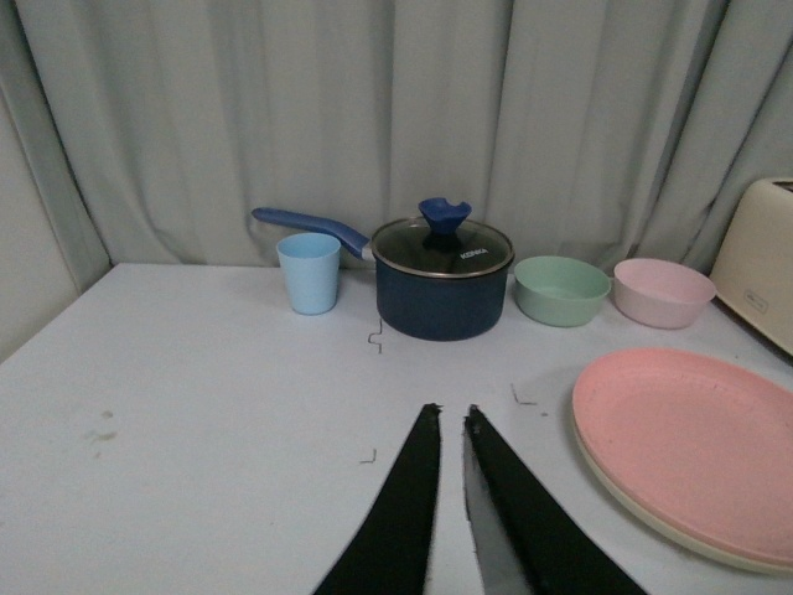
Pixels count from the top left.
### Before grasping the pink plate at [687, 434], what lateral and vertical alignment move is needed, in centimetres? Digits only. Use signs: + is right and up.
+25.1, -25.0

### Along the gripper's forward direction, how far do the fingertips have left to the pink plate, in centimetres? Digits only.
24.4

